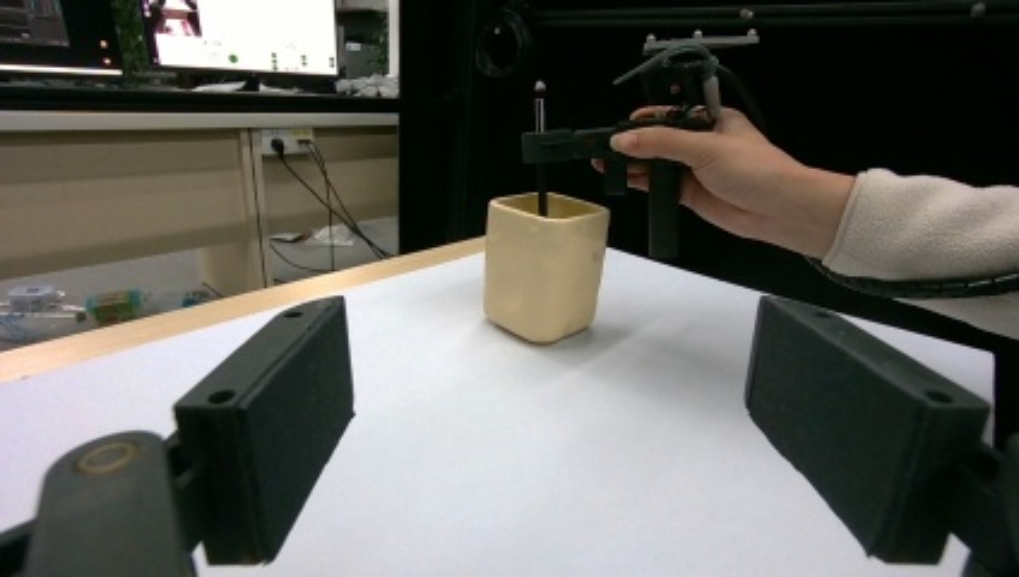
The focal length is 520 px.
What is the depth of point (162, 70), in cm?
162.0
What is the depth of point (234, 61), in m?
1.717
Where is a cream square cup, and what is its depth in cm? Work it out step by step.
Pixel: (541, 248)
Endpoints: (486, 260), (598, 274)
Apparent size = sqrt((598 - 486)^2 + (274 - 260)^2) = 113 px
True size ≈ 9.4 cm
Distance = focal length * true size / apparent size = 520 * 9.4 / 113 = 43.3 cm
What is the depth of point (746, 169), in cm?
34.4
